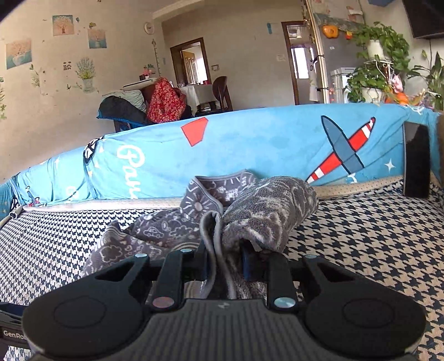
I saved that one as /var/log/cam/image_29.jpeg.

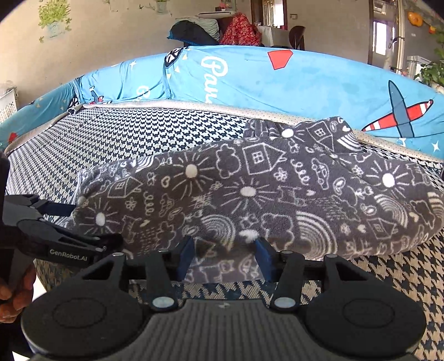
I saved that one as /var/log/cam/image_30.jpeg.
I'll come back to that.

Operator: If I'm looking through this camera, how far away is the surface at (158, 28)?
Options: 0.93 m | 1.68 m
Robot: 1.68 m
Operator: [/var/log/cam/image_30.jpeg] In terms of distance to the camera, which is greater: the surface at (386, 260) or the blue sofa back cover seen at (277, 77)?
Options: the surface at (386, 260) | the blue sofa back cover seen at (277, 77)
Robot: the blue sofa back cover seen at (277, 77)
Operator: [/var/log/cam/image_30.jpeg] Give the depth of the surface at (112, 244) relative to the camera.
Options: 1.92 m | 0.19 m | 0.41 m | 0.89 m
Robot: 0.19 m
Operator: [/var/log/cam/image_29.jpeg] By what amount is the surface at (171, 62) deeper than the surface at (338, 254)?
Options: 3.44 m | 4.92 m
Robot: 3.44 m
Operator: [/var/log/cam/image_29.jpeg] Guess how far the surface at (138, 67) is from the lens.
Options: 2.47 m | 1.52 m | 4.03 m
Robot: 2.47 m
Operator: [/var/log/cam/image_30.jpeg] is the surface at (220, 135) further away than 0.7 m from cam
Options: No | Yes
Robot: No
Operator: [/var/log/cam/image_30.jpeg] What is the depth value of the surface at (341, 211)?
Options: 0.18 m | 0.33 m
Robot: 0.18 m
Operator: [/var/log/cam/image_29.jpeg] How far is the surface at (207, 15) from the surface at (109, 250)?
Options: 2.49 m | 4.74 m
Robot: 4.74 m
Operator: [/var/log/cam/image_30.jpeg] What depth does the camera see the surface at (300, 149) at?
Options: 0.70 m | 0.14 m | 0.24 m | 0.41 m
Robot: 0.24 m
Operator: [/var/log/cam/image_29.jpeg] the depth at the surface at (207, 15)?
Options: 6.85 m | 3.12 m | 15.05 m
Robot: 3.12 m
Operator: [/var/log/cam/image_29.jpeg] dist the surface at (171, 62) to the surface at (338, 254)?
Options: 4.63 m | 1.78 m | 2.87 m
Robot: 4.63 m
